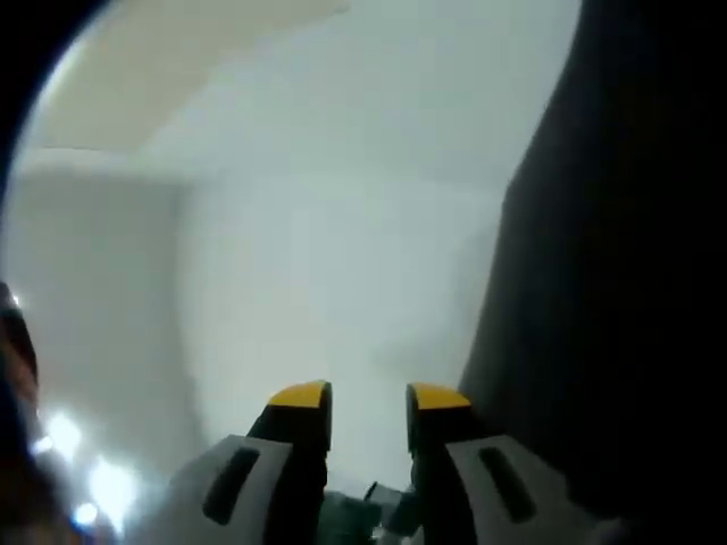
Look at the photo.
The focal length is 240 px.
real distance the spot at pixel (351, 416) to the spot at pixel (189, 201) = 56 inches
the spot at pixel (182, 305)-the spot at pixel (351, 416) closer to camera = the spot at pixel (351, 416)
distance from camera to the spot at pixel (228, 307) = 38 inches
